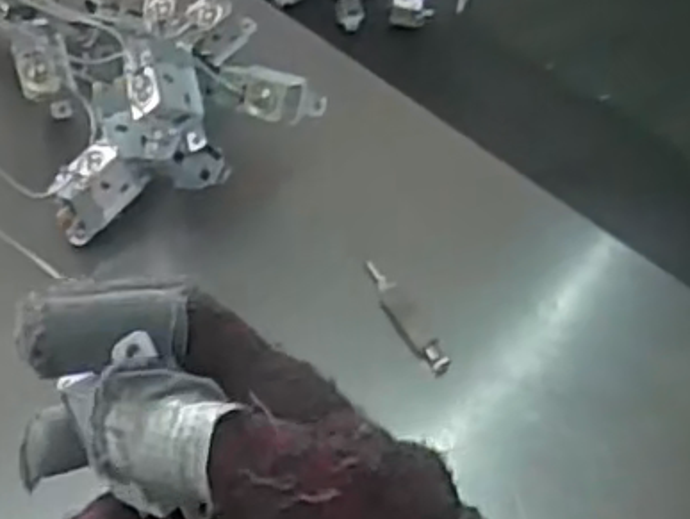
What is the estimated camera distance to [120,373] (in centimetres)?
28.9

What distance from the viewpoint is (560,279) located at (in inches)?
26.10

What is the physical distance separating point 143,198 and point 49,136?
0.094m

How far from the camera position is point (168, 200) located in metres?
0.640

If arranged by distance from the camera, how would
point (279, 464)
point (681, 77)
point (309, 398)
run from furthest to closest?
1. point (681, 77)
2. point (309, 398)
3. point (279, 464)

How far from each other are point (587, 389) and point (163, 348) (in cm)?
37.6

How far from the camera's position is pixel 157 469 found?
280 millimetres

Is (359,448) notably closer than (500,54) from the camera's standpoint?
Yes

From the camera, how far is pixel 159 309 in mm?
305

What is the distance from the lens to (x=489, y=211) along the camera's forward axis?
69.2cm

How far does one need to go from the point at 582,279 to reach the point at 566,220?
0.042 m

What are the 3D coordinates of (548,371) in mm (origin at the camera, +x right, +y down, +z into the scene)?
(124, 69, 642)

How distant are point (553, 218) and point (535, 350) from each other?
0.089 m

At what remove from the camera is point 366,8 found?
1.143 metres

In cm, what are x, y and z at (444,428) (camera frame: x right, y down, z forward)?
(6.1, 10.4, 64.0)

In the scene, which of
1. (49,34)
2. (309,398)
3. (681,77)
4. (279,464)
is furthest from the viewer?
(681,77)

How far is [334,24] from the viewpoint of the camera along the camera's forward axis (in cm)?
113.1

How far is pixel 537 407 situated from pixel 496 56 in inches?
22.76

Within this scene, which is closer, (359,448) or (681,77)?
(359,448)

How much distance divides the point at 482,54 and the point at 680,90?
20.7cm

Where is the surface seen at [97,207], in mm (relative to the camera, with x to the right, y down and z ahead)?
(-145, -30, 594)

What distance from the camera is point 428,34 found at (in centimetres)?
113.5
